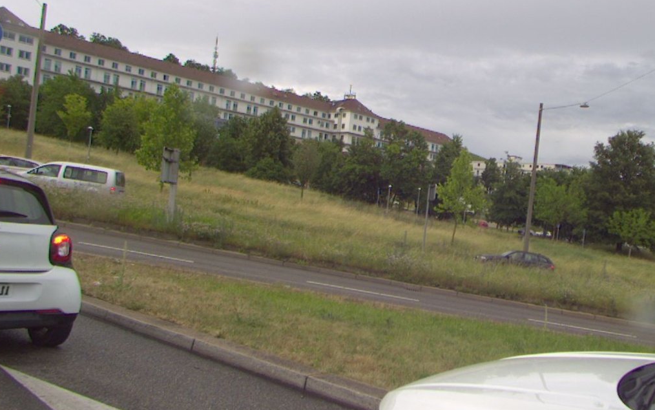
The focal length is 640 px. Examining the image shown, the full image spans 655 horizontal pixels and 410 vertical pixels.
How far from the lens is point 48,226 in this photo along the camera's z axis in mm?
6015

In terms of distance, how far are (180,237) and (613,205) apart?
62.3m

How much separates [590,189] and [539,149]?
35.4 meters

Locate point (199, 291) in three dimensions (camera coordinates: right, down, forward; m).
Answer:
(-2.08, 1.39, 11.10)

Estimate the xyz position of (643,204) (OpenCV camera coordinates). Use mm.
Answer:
(36360, -146, 68828)

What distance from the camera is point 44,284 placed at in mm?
5901

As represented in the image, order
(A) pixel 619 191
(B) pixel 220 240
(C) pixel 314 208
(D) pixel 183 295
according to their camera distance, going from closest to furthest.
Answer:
(D) pixel 183 295
(B) pixel 220 240
(C) pixel 314 208
(A) pixel 619 191

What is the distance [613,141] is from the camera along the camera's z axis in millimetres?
74420

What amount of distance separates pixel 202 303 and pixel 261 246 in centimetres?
1247

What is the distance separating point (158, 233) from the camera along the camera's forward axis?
22.0 m

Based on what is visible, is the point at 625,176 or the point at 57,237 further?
the point at 625,176

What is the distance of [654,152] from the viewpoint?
72780mm

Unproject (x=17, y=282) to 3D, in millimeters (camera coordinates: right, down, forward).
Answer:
(-2486, 619, 5721)

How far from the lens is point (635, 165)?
7078cm

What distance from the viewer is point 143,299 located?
8.79 m

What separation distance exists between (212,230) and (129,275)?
1033 cm

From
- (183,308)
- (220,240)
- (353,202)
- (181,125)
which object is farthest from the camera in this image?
(353,202)

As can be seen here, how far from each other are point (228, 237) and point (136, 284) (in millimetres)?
11098

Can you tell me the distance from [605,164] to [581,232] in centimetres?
869

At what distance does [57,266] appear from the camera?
603 centimetres

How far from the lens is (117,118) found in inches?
3166

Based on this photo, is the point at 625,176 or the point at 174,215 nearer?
the point at 174,215

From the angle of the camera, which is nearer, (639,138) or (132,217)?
(132,217)
